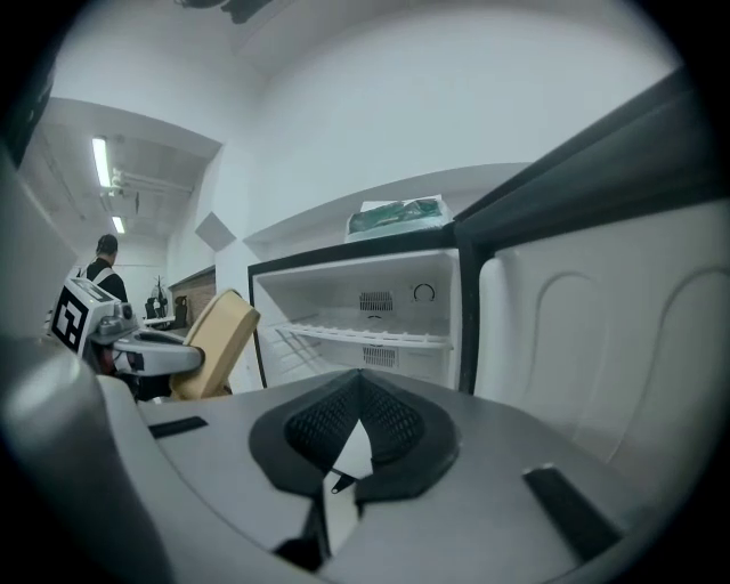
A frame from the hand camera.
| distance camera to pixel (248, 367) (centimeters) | 81.5 |
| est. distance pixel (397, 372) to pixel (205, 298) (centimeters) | 237.5 |
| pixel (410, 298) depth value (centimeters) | 39.4 |
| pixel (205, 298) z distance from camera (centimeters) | 165.9 |
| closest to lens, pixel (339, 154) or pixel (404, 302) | pixel (404, 302) |
